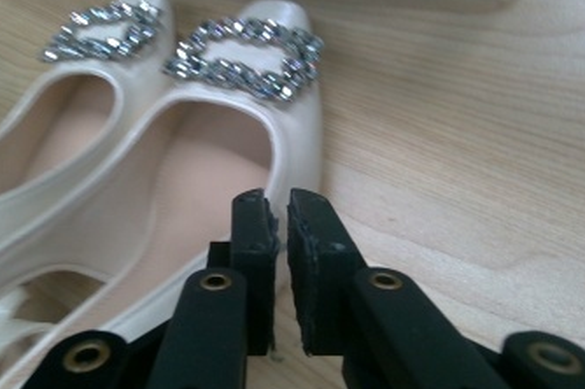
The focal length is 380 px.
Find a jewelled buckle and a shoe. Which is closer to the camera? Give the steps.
Jewelled buckle: at (275, 86), depth ≈ 13.2 cm
Shoe: at (225, 139), depth ≈ 18.3 cm
Depths: 13.2 < 18.3
Closer: jewelled buckle
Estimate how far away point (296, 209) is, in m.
0.094
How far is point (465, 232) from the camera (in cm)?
13.7
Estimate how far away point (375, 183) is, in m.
0.153
